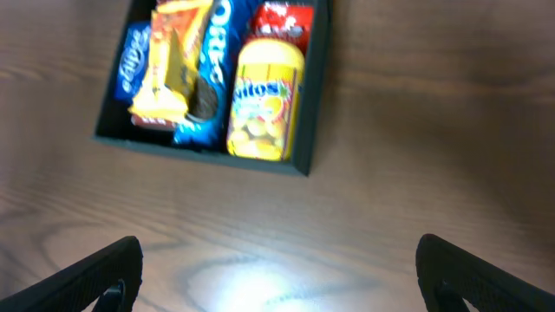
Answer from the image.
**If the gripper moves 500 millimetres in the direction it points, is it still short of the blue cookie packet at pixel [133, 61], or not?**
nope

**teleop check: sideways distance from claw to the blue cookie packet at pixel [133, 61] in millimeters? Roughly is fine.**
left: 136

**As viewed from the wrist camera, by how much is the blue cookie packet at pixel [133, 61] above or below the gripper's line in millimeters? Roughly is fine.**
up: 42

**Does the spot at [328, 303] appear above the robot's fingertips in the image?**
nope

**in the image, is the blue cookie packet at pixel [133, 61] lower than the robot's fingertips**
nope

